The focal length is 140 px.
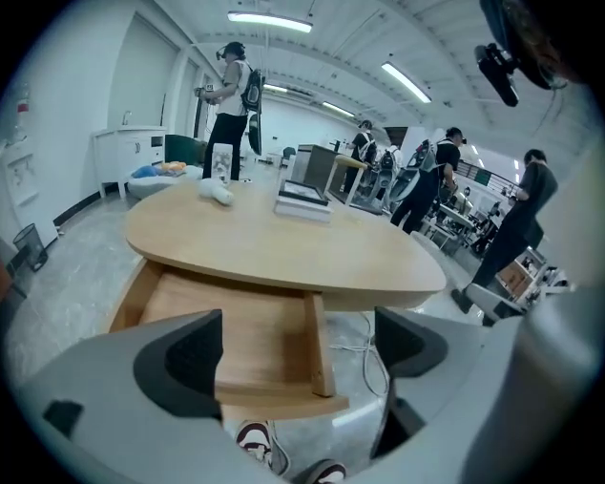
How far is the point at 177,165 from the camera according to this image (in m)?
1.303

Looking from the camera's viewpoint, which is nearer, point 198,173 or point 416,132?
point 198,173

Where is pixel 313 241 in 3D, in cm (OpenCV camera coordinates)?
(2.4, -0.2, 31.3)

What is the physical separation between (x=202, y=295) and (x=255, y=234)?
16.3cm

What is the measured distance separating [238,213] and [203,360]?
308 millimetres

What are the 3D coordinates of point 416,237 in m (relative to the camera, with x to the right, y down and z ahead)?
(1.502, -0.060, 1.619)

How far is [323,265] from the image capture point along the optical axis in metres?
0.253

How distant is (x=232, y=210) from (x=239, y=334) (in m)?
0.275

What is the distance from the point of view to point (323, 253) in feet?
0.935

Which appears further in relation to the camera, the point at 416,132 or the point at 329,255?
the point at 416,132

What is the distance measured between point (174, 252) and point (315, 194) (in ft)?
1.440

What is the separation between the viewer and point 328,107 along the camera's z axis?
11.918 feet

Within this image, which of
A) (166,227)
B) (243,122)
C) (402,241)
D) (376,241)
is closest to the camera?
(166,227)

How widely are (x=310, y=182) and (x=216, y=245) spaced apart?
145.1 centimetres

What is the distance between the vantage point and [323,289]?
220 millimetres

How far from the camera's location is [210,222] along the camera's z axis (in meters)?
0.266

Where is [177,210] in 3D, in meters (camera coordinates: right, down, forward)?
(-0.290, -0.073, 0.270)

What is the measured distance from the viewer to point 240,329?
0.220 meters

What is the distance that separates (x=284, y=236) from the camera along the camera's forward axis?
29.9cm

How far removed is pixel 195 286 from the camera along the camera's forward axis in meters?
0.249

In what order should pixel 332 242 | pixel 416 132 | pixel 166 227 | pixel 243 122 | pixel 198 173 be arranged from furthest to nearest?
pixel 416 132
pixel 198 173
pixel 243 122
pixel 332 242
pixel 166 227

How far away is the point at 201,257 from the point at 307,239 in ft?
0.680

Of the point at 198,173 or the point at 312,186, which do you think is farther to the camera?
the point at 198,173
